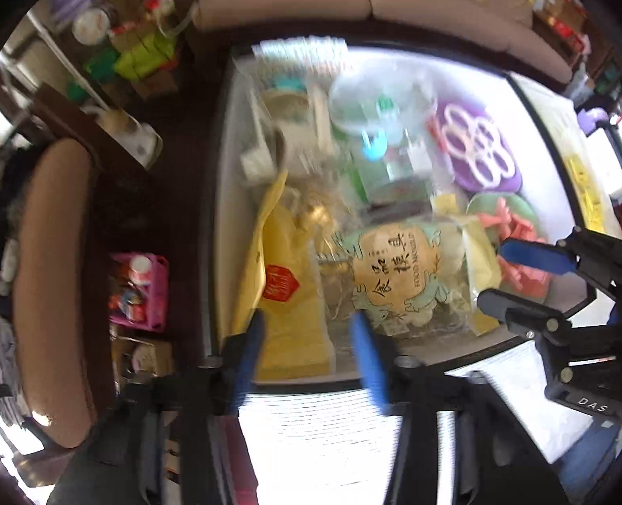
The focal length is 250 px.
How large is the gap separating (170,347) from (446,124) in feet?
2.500

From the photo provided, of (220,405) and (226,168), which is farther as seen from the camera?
(226,168)

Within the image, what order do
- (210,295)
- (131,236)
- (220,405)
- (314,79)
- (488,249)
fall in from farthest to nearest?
(131,236) → (314,79) → (488,249) → (210,295) → (220,405)

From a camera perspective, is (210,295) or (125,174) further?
(125,174)

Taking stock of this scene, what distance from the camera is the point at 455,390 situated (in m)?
0.066

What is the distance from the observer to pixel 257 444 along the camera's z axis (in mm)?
201

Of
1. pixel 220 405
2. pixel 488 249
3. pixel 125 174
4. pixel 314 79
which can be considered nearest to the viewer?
pixel 220 405

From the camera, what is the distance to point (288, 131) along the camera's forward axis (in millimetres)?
199

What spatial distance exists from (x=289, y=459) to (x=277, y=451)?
1.7 centimetres

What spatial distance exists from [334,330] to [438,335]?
3.44 inches

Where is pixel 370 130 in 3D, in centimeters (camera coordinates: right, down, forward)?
(4.8, -9.8, 17.7)

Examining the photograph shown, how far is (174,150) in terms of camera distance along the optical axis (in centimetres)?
76.8

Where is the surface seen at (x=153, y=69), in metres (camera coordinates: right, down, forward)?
(-0.669, -0.780, 0.662)

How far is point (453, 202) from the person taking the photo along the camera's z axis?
202 millimetres

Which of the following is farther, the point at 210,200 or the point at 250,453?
the point at 250,453

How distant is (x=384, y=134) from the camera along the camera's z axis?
0.564 ft

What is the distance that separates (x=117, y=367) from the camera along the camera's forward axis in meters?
0.469

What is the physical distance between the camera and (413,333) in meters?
0.173

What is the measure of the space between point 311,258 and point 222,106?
0.138 meters

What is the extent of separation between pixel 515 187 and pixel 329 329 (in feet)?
0.882

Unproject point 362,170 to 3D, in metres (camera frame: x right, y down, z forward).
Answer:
(0.044, -0.071, 0.200)

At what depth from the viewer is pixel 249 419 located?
0.685 feet

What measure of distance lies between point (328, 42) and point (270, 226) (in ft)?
0.627
